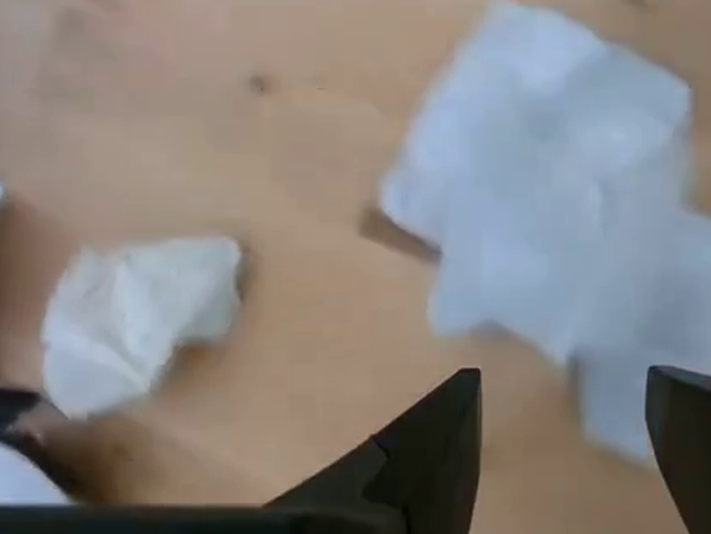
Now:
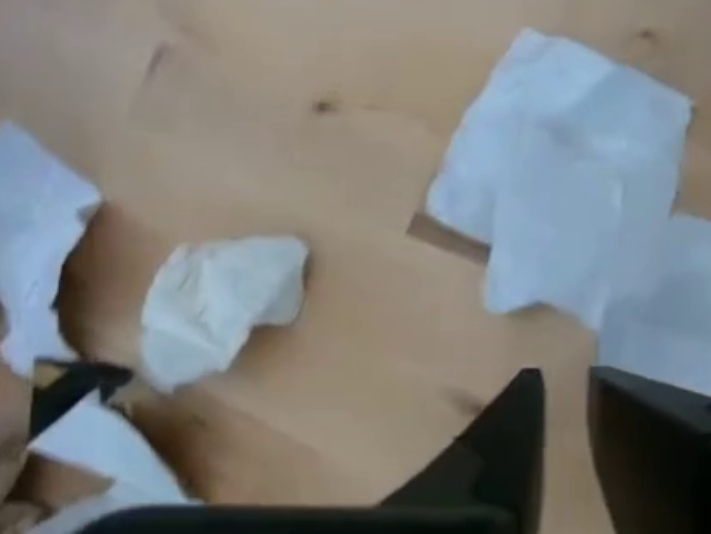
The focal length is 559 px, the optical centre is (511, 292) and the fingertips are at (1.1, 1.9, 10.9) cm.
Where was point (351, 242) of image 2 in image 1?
[295, 243]
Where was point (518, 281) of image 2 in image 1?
[469, 297]
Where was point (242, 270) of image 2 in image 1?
[163, 277]
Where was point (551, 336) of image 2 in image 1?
[508, 357]
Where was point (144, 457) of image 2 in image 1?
[49, 495]
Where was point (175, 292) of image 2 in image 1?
[82, 304]
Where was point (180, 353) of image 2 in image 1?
[89, 374]
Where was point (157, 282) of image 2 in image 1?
[61, 293]
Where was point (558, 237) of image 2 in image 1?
[523, 244]
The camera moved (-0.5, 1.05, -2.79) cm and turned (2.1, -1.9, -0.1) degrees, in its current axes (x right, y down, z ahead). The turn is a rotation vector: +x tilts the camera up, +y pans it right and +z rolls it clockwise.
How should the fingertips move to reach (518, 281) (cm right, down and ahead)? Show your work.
Same point in image 1: (469, 297)
Lens distortion: small
Without the rotation = (469, 297) rotated by (-2.1, 1.9, 0.1) degrees = (488, 317)
Disparity in y = 317 - 281 = 36 px
Pixels from centre = 317 - 292 = 25 px
Depth = (focal length * move down - pixels from centre * move ahead) / disparity = (559 * 1.05 - 25 * (-2.79)) / 36 = (586.95 - (-69.75)) / 36 = 656.7 / 36 = 18.2 cm
Right of the camera = (x - centre x) * depth / focal length = (518 - 511) * 18.2 / 559 = 0.2 cm
Down from the camera = (y - centre y) * depth / focal length = (281 - 292) * 18.2 / 559 = -0.4 cm
Offset = (right, down, depth) - fingertips = (0.2, -0.4, 18.2) - (1.1, 1.9, 10.9) = (-0.9, -2.3, 7.3) cm
Between the fingers? no
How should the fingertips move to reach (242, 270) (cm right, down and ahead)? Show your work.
Same point in image 1: (163, 277)
Lens distortion: small
Without the rotation = (163, 277) rotated by (-2.1, 1.9, 0.1) degrees = (188, 297)
Disparity in x = 188 - 242 = -54 px
Pixels from centre = 188 - 511 = -323 px
Depth = (focal length * move right - pixels from centre * move ahead) / disparity = (559 * (-0.5) - (-323) * (-2.79)) / (-54) = (-279.5 - 901.17) / (-54) = -1180.67 / (-54) = 21.9 cm
Right of the camera = (x - centre x) * depth / focal length = (242 - 511) * 21.9 / 559 = -10.5 cm
Down from the camera = (y - centre y) * depth / focal length = (270 - 292) * 21.9 / 559 = -0.9 cm
Offset = (right, down, depth) - fingertips = (-10.5, -0.9, 21.9) - (1.1, 1.9, 10.9) = (-11.6, -2.8, 11.0) cm
Between the fingers? no
